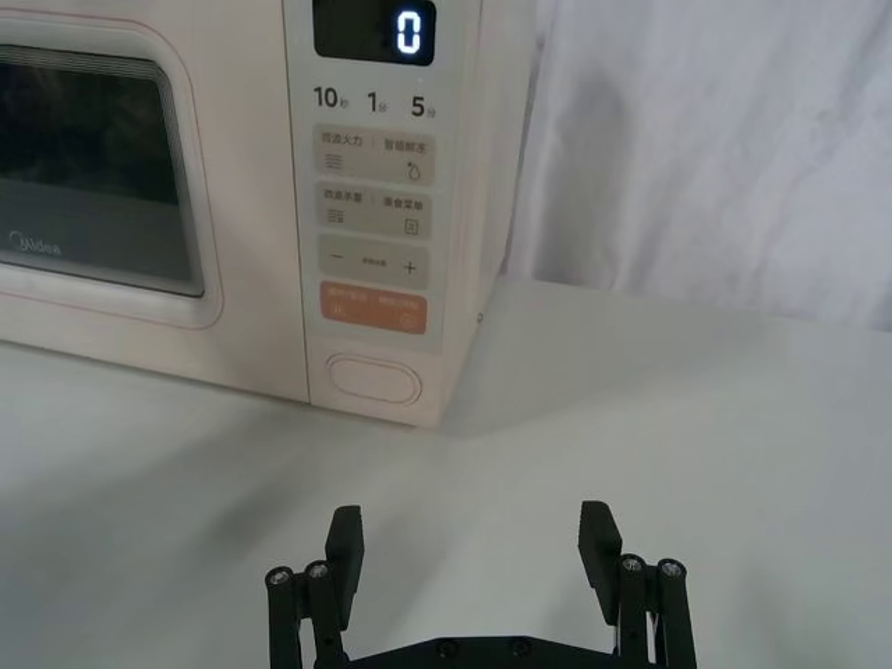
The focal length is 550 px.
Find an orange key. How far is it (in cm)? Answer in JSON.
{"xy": [374, 308], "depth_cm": 29.1}
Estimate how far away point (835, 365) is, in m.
0.446
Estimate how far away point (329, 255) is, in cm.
28.1
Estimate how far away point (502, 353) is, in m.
0.427
